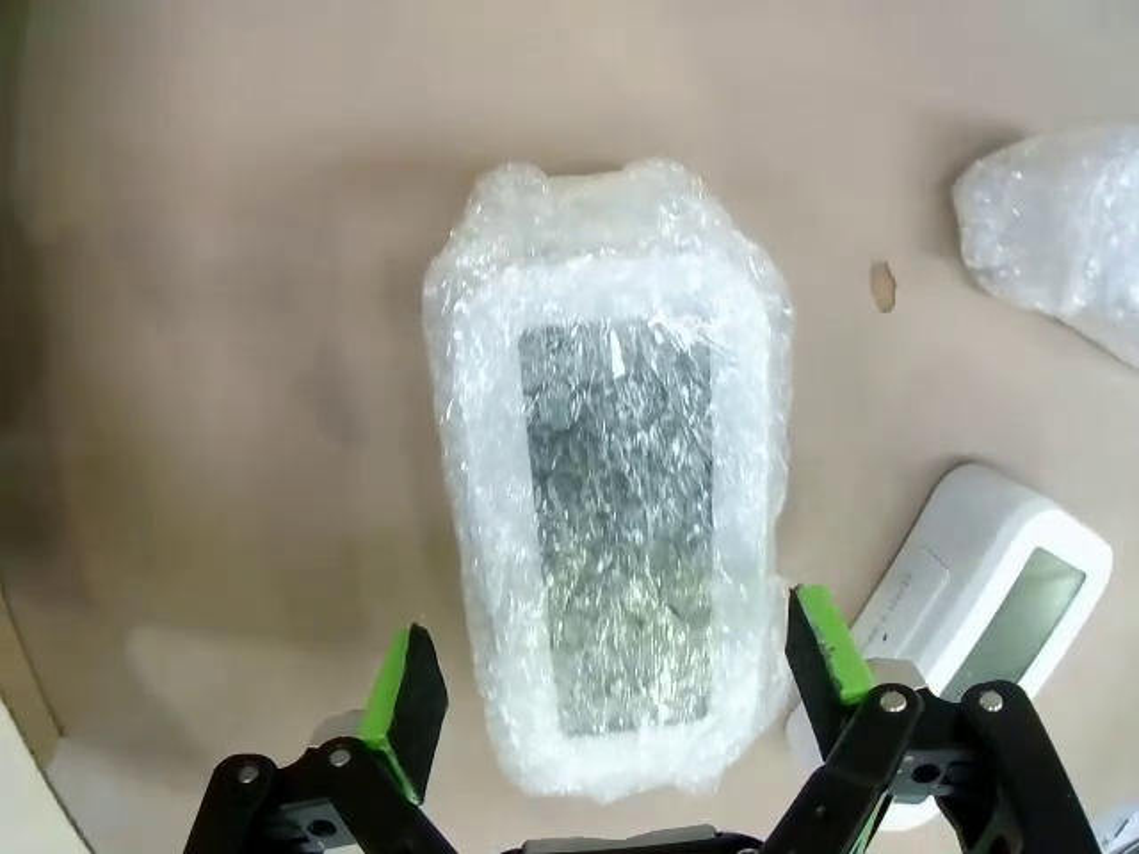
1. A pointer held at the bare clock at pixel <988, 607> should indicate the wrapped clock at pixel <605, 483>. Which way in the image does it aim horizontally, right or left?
Left
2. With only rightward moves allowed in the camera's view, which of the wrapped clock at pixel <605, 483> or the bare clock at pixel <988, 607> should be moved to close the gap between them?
The wrapped clock
